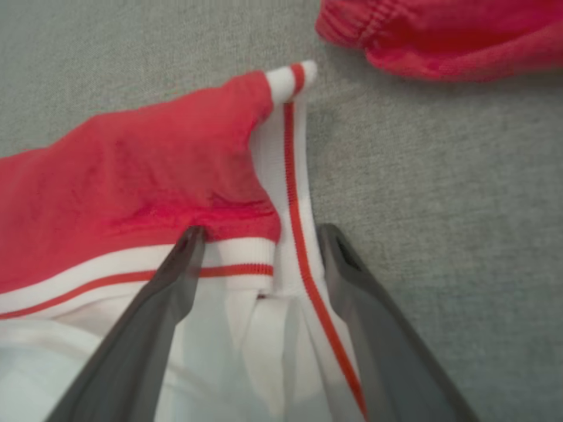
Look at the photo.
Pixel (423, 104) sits 90 millimeters from the camera.
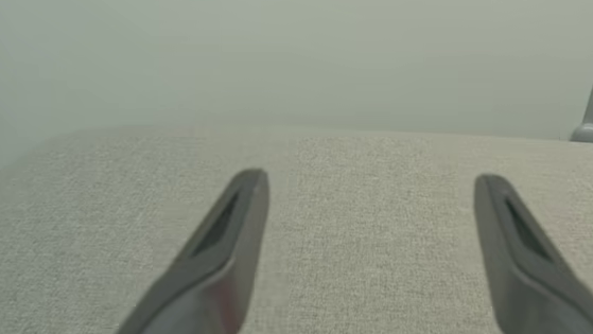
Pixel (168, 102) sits 737 millimeters from the camera.
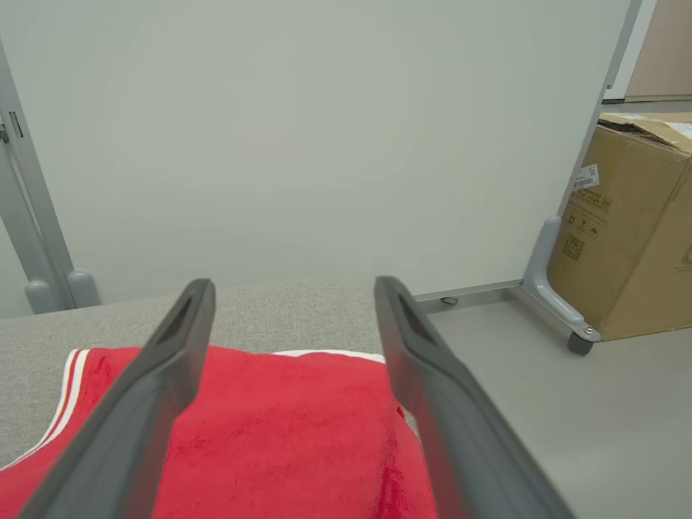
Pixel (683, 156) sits 715 millimeters from the camera.
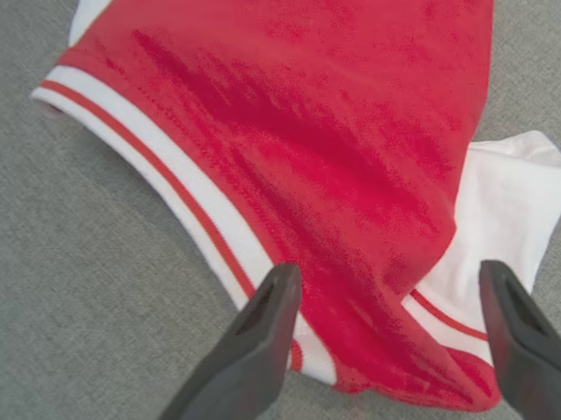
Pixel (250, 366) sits 79 millimeters from the camera.
